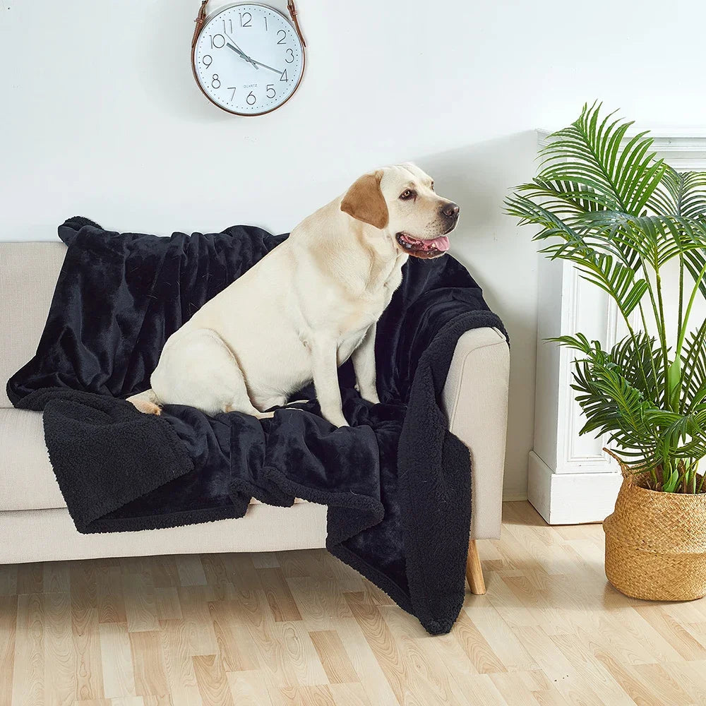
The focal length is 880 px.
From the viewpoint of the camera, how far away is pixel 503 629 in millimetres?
2166

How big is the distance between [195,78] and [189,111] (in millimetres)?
107

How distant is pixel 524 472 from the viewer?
10.3 feet

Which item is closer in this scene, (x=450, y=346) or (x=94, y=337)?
(x=450, y=346)

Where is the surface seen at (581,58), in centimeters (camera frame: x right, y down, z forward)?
(76, -98, 292)

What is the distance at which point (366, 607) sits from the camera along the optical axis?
2.28 meters

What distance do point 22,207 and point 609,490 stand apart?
2.10 m

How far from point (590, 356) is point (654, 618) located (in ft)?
2.25

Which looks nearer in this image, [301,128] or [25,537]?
[25,537]

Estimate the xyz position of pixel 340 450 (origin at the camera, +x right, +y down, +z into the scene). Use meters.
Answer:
(-0.03, 0.24, 2.13)

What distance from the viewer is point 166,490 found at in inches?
80.8

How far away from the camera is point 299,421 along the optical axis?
7.18 ft

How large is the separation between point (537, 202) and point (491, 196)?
17 centimetres

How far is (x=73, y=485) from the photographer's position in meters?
2.01

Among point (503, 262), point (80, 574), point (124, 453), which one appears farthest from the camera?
point (503, 262)

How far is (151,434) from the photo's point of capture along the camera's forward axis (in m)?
2.04

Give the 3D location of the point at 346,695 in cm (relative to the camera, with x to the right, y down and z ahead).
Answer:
(-1, 73, 187)

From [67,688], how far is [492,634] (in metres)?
0.99

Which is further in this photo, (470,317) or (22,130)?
(22,130)

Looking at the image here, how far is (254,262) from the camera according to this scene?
273cm

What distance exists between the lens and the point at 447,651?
205cm

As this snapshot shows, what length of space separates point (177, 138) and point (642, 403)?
1.65 m

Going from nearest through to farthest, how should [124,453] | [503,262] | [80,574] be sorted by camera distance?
[124,453], [80,574], [503,262]
